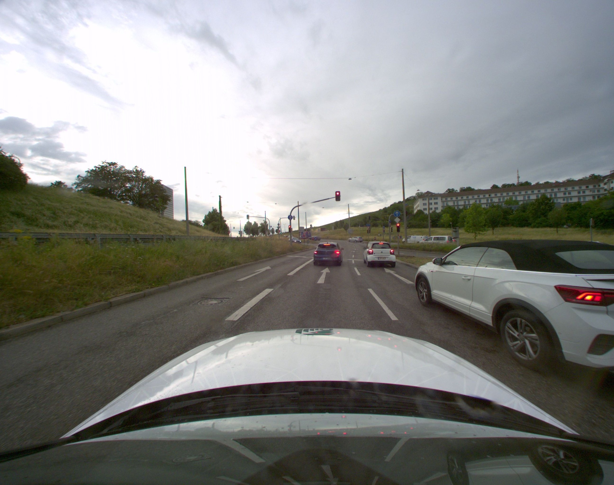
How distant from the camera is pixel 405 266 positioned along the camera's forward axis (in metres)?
13.5

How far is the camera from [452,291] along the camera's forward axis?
4221 mm

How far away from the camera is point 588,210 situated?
6346 cm

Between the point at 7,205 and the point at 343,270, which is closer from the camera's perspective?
the point at 343,270

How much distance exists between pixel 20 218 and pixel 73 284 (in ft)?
75.3

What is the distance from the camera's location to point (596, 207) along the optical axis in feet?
189

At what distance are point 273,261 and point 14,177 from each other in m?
29.0

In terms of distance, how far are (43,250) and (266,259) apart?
11.6m

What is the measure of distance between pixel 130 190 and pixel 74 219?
26.7 meters

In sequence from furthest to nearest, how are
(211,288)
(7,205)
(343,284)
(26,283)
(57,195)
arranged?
(57,195) → (7,205) → (343,284) → (211,288) → (26,283)

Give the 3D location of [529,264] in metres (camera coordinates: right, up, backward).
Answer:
(2.72, -0.28, -2.87)

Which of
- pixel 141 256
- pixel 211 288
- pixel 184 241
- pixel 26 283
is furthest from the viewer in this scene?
pixel 184 241

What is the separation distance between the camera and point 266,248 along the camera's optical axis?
1970cm

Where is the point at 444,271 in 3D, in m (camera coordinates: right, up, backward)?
(2.60, -0.59, -4.47)

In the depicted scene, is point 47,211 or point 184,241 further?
point 47,211

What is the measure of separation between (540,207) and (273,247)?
3832 inches

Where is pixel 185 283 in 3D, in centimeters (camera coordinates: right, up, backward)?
(-458, -154, -840)

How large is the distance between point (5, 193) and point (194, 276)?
95.3 feet

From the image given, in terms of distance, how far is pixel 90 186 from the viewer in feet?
144

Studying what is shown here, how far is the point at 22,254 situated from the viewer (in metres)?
5.78

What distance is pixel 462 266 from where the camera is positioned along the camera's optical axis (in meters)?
3.97

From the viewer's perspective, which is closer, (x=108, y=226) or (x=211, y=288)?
(x=211, y=288)

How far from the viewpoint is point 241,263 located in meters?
13.8
